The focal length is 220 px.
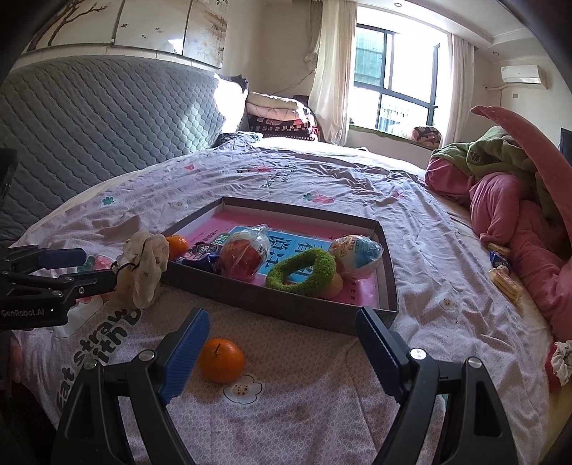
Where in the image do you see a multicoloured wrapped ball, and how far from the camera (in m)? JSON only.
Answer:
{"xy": [356, 254], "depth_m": 0.220}

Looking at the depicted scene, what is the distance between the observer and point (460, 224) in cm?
50.5

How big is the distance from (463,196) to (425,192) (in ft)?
0.695

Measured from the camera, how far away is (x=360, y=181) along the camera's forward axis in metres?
0.656

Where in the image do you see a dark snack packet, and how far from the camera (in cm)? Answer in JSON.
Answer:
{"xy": [200, 252], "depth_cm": 24.4}

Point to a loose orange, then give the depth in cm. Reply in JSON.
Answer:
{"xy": [222, 360], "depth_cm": 14.5}

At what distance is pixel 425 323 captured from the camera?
0.208 m

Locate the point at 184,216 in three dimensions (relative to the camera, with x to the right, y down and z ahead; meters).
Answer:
(-0.187, -0.065, 0.382)

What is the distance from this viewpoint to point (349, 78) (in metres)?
1.888

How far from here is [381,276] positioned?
0.251 meters

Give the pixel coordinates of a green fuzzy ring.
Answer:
(302,274)

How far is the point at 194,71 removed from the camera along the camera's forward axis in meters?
0.923

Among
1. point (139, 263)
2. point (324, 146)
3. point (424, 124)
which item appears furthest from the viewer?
point (424, 124)

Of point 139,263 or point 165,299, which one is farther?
point 165,299

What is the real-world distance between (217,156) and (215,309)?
2.464 feet

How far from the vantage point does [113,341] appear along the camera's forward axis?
15.2 centimetres

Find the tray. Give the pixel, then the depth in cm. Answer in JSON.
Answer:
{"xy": [286, 304], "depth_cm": 19.4}

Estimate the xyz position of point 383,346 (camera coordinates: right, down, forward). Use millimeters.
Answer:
(41, 40, 78)

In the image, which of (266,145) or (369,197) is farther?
(266,145)

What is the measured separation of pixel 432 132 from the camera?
206.0cm

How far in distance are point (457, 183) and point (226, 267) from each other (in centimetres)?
92.5

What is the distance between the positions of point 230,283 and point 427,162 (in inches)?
121.92

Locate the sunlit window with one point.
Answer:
(397, 82)
